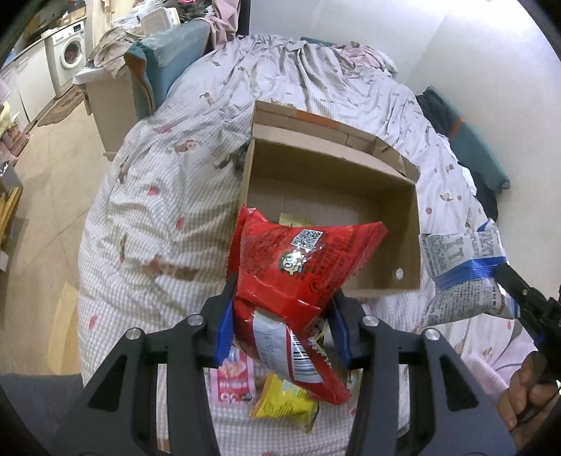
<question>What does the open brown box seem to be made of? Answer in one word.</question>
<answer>Cardboard</answer>
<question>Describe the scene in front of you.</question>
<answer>An open cardboard box sits on a pale, patterned bedsheet, with a shiny red packet held by your dark gripper in front of it. Pink and yellow packets lie on the sheet nearby, and a hand or gripper at the right holds a silver and blue packet. A tiled floor and a white front-loading washing machine are visible at the upper left.</answer>
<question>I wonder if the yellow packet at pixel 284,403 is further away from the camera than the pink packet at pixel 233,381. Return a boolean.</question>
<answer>False</answer>
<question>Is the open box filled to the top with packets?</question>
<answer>No, it's mostly empty.</answer>
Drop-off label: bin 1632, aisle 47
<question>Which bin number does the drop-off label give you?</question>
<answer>Bin 1632</answer>
